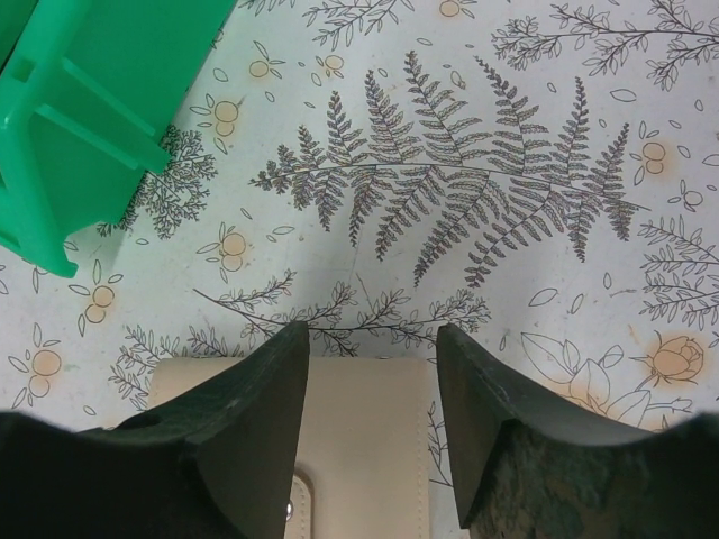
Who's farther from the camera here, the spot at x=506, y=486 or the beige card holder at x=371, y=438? The beige card holder at x=371, y=438
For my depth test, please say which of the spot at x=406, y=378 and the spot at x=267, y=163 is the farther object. The spot at x=267, y=163
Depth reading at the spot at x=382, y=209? 8.0 inches
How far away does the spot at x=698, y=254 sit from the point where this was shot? 7.4 inches
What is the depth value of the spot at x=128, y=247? 8.4 inches
